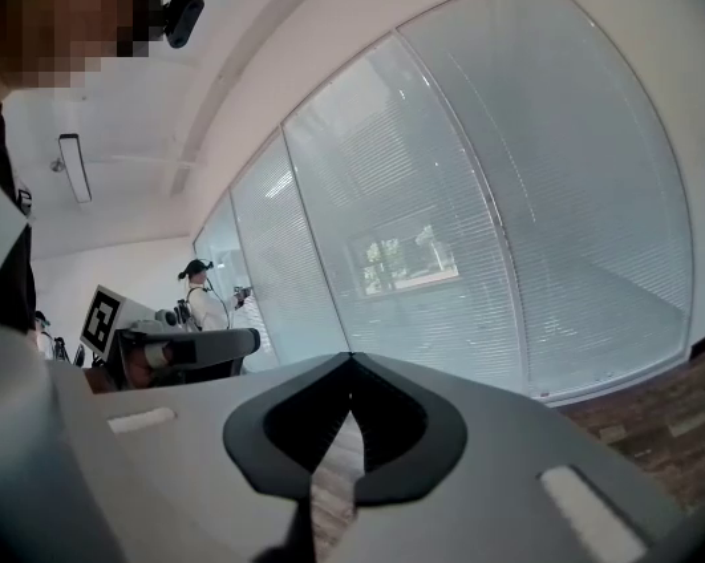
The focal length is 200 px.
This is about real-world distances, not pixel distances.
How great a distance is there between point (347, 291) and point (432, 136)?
1.042 metres

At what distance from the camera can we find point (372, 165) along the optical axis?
1.028 meters

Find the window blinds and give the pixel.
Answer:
(460, 218)

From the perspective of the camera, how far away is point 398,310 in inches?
45.85

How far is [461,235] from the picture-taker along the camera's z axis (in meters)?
0.882

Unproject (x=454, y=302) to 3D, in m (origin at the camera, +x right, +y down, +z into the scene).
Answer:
(0.528, 0.114, 0.979)

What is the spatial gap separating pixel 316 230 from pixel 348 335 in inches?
30.54

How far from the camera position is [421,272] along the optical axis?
40.91 inches

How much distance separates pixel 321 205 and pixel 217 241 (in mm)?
1872

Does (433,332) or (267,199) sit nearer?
(433,332)

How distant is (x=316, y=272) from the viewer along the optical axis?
57.10 inches

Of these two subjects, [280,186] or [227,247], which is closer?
[280,186]

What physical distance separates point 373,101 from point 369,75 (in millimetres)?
212

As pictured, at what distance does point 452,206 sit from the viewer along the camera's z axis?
2.849 feet

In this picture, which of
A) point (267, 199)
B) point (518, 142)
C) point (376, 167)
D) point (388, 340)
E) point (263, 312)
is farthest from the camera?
point (263, 312)

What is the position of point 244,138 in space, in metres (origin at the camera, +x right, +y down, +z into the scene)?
(-1.100, -1.408, 1.590)

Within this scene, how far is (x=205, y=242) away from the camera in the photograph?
256.5 centimetres

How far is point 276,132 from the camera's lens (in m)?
1.353
